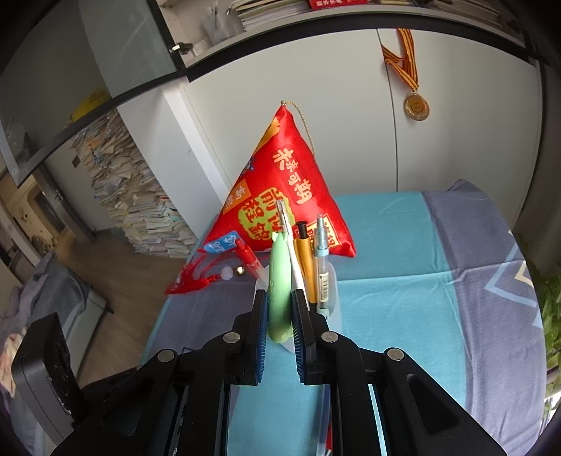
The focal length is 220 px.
**Which has the lower depth value, the point at x=177, y=147 or the point at x=103, y=233? Use a full sentence.**
Of the point at x=103, y=233 and the point at x=177, y=147, the one nearer the lens is the point at x=177, y=147.

**Need depth of the point at x=167, y=362 from the camera. [cm] Use a full sentence.**
Along the camera's viewing axis, the point at x=167, y=362 is 6.1 centimetres out.

**which is deeper the point at x=325, y=413 or the point at x=230, y=300
Use a full sentence.**
Checking the point at x=325, y=413 against the point at x=230, y=300, the farther from the camera turns out to be the point at x=230, y=300.

